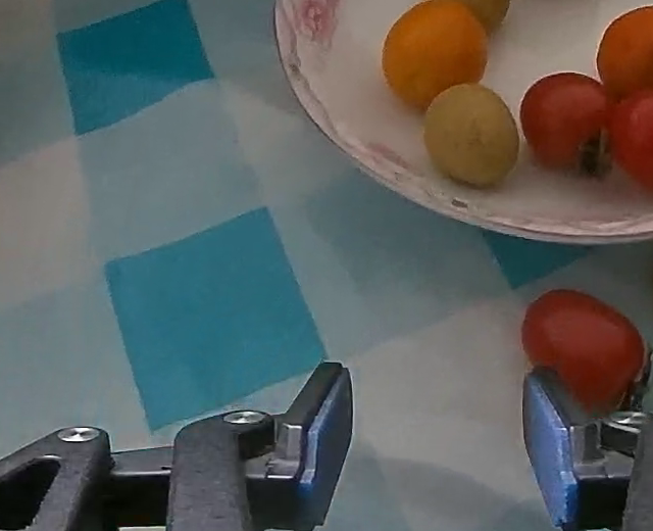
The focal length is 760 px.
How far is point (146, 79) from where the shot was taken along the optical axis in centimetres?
26.7

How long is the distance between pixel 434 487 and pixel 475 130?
9.7 cm

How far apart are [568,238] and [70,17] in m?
0.218

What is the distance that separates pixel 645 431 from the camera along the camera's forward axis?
0.102m

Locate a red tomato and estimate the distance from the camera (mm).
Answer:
(583, 346), 181 mm

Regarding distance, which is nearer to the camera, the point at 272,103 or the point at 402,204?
the point at 402,204

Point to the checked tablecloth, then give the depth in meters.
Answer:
(200, 295), 0.224 meters

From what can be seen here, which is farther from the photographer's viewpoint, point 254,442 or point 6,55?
point 6,55

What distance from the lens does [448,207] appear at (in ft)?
0.621

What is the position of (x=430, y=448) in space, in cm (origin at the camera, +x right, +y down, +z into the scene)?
(2.6, 4.8, 19.5)

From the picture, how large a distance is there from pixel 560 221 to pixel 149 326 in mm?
121

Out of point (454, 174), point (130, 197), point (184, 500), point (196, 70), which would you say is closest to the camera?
point (184, 500)

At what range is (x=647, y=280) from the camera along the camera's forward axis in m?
0.208

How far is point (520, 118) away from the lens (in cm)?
21.4

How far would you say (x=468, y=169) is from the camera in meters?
0.209

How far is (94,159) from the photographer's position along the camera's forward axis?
25.3 centimetres

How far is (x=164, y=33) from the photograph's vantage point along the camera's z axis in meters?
0.278

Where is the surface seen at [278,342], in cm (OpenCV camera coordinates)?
(-1.4, 2.2, 21.5)

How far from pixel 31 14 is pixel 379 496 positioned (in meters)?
0.236
